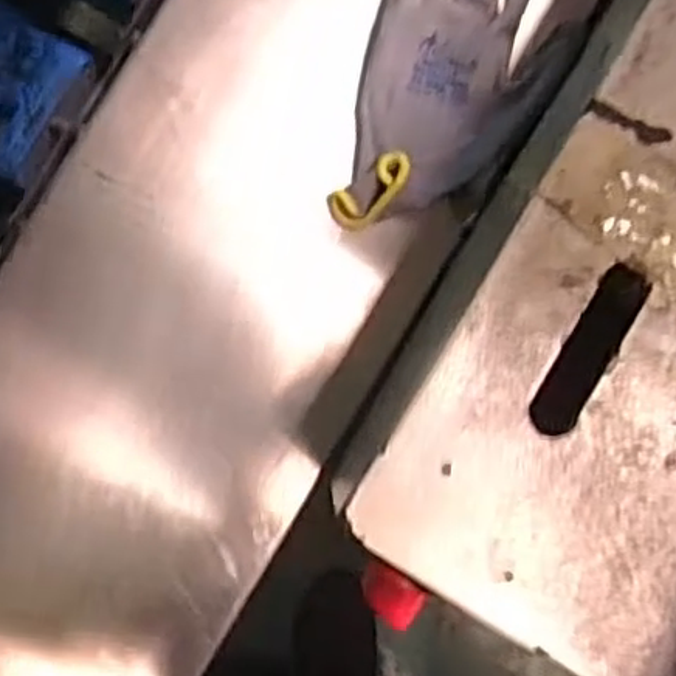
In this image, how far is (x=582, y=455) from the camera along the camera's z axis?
41.1cm

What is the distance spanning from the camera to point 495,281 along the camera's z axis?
414 mm

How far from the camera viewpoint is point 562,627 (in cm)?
40.8

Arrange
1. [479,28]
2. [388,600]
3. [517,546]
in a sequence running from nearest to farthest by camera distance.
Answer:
1. [517,546]
2. [388,600]
3. [479,28]

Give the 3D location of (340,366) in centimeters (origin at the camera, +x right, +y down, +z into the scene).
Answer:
(0.0, 1.6, 56.9)

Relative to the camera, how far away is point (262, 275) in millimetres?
574

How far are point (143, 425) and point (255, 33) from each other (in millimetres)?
251

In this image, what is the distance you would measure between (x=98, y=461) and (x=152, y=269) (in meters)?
0.121

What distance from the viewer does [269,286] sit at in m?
0.573

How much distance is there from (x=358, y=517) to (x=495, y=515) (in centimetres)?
5.6

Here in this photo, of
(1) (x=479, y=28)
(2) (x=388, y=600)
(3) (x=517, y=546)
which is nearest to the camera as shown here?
(3) (x=517, y=546)

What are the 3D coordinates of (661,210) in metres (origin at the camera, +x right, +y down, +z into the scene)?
(0.135, -0.055, 0.416)

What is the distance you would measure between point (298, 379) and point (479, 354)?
181mm

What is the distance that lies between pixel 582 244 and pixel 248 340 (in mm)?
224

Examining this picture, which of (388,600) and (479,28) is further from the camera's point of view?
(479,28)

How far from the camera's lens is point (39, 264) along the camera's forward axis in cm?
55.7

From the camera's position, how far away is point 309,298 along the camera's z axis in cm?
57.1

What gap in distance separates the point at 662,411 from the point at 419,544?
11.5cm

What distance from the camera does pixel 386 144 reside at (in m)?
0.554

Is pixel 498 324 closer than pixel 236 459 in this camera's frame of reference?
Yes

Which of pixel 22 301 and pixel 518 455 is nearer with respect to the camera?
pixel 518 455

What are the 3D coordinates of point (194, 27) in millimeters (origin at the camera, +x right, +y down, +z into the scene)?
(-87, -190, 563)

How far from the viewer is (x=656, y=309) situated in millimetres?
415
